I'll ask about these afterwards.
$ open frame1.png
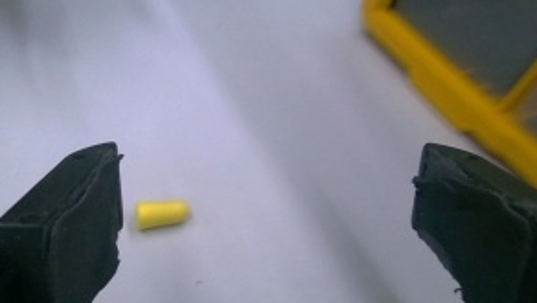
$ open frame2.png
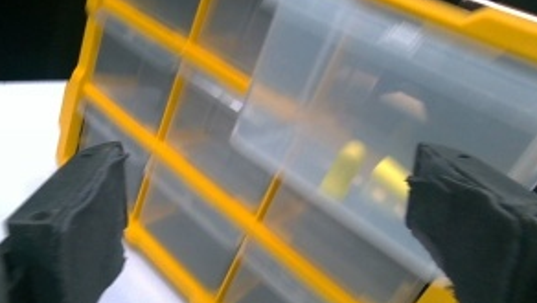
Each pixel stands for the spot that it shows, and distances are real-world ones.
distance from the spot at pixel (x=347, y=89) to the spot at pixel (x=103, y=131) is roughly 30 centimetres
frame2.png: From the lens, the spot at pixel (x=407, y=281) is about 26 centimetres away.
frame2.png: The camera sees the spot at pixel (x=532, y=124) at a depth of 18 centimetres.
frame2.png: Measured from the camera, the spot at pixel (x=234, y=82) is 30 centimetres away.
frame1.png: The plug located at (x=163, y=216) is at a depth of 18 centimetres.
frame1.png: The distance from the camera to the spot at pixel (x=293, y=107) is 26 centimetres.
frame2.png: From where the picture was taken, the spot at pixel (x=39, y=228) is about 6 centimetres away.
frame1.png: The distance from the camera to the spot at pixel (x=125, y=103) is 23 centimetres.
